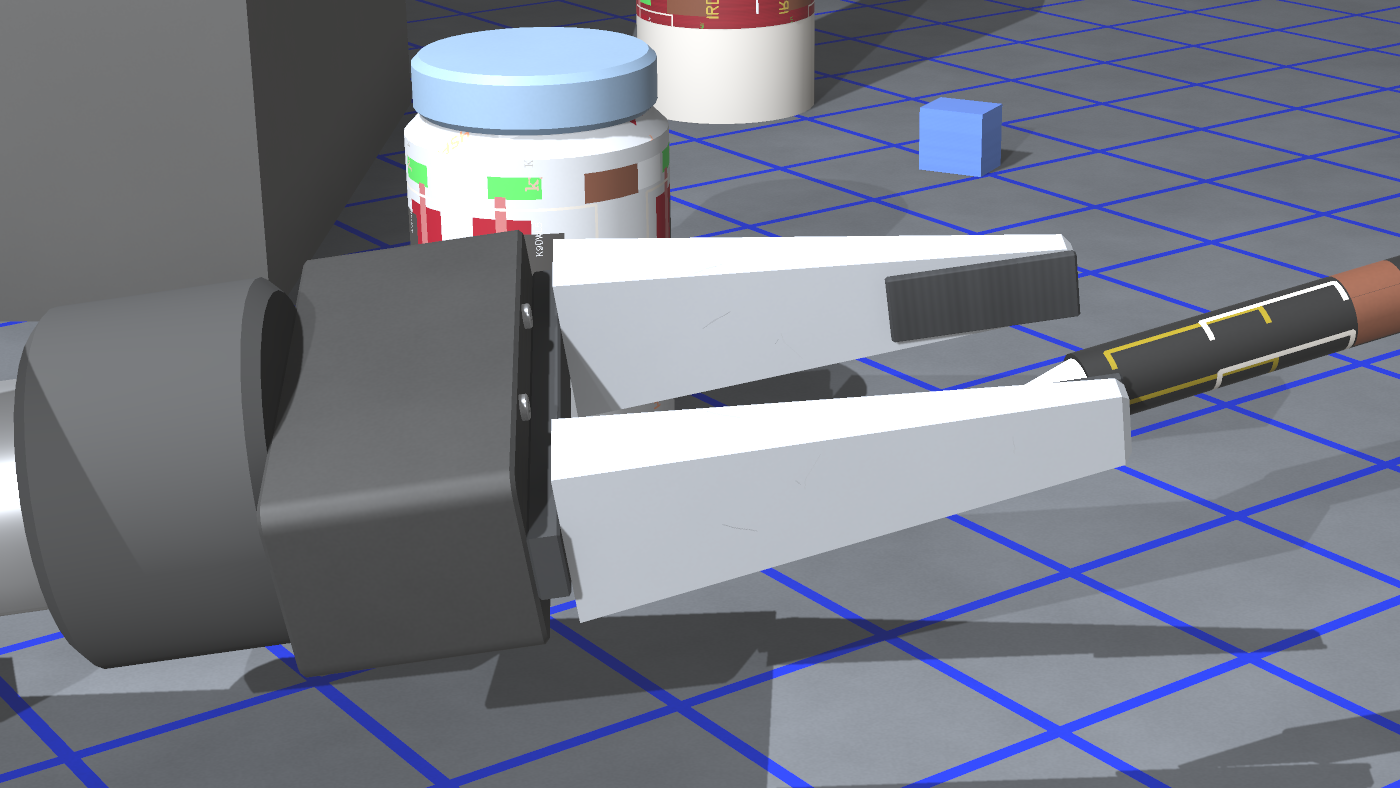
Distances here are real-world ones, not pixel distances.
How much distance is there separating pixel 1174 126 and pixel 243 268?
1.362ft

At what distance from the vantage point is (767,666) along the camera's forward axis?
0.54 meters

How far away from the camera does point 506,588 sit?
431 mm

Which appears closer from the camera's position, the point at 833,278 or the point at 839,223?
the point at 833,278

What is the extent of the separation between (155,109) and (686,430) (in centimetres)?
36.9

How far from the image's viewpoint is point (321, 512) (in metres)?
0.42

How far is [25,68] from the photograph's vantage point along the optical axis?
74.7cm

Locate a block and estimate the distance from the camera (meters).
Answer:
[960,136], 0.923 meters

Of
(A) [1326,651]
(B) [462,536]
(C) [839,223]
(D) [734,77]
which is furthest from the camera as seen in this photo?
(D) [734,77]

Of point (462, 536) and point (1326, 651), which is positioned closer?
point (462, 536)

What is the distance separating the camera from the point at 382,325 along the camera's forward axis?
18.59 inches

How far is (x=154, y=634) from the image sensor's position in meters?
0.45

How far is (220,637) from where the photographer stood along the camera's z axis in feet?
1.50

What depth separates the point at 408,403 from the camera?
17.55 inches

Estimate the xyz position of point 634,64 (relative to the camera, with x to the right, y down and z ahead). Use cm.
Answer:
(-1.6, -8.3, 60.7)

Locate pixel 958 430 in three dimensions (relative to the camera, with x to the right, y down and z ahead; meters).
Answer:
(0.046, 0.007, 0.434)

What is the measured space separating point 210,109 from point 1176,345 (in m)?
0.39

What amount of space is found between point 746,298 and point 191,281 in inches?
13.04
